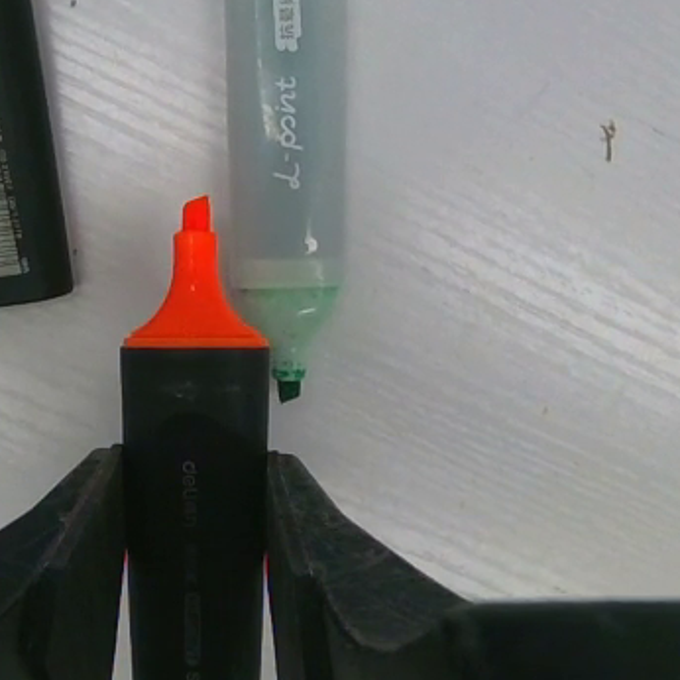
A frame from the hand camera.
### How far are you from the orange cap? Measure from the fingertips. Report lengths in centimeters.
Roughly 3.1 centimeters

